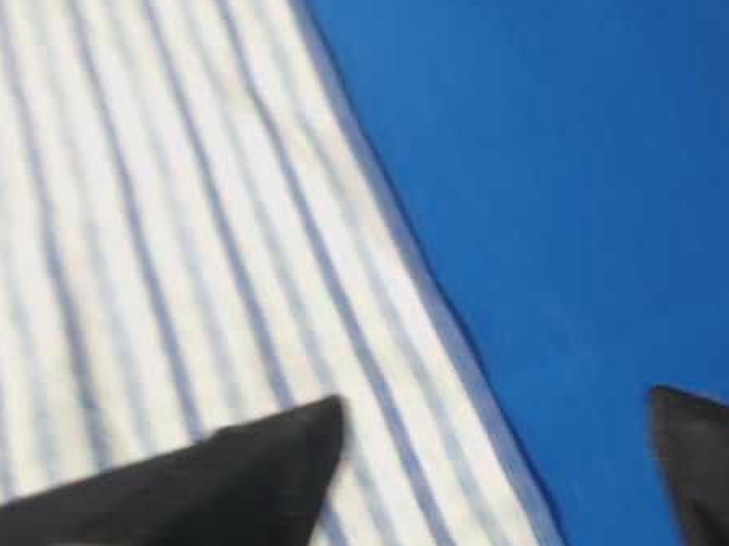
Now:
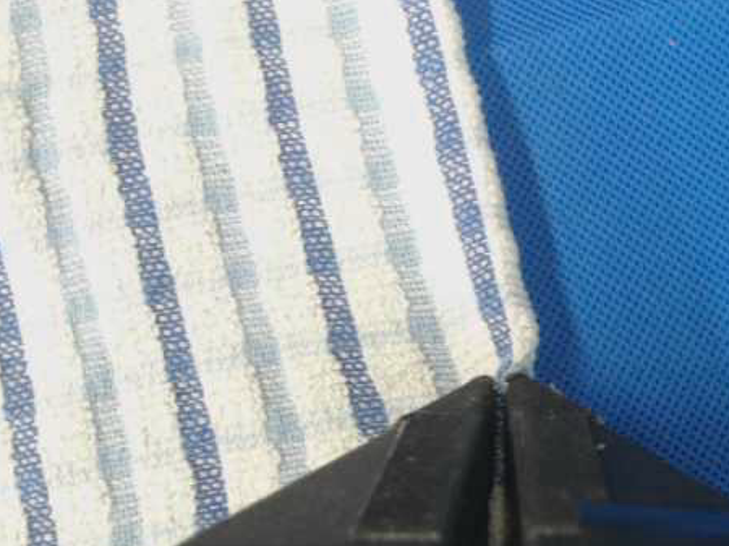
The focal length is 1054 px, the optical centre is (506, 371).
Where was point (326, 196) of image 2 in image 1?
out of view
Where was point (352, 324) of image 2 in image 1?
out of view
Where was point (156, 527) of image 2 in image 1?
out of view
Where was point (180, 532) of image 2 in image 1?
out of view
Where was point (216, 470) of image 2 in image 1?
out of view
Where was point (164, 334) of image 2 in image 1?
out of view
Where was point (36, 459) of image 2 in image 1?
out of view
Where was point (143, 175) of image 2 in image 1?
out of view
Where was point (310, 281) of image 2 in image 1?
out of view
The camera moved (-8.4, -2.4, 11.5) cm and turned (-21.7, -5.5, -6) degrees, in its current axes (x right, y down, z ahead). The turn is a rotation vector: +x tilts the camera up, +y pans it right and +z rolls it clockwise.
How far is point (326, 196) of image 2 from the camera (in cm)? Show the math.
In image 1: out of view, so can't triangulate
Estimated depth: about 17.8 cm
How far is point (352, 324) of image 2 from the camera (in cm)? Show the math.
In image 1: out of view, so can't triangulate
Estimated depth: about 17.6 cm
